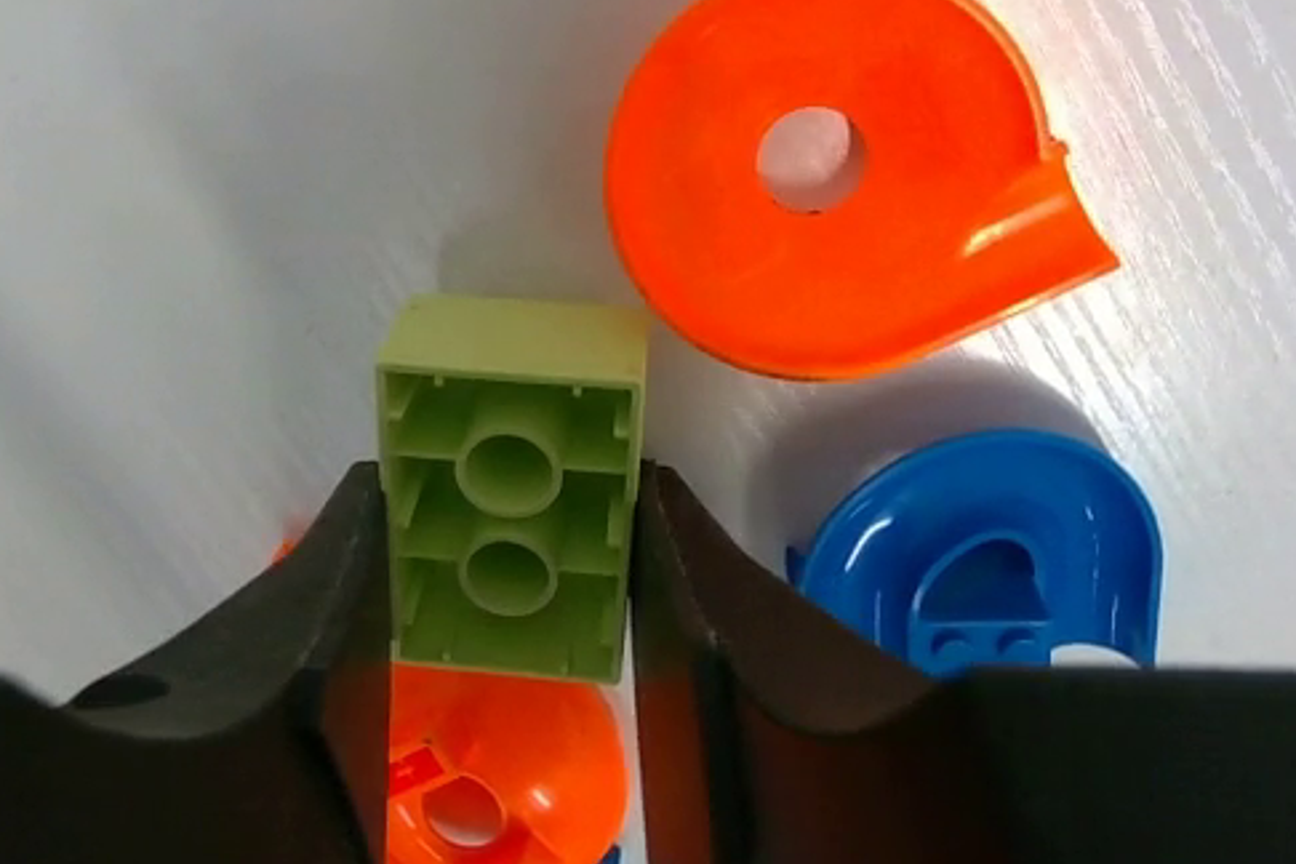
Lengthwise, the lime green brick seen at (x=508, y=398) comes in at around 1.9 in.
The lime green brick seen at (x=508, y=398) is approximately 1.2 in in width.
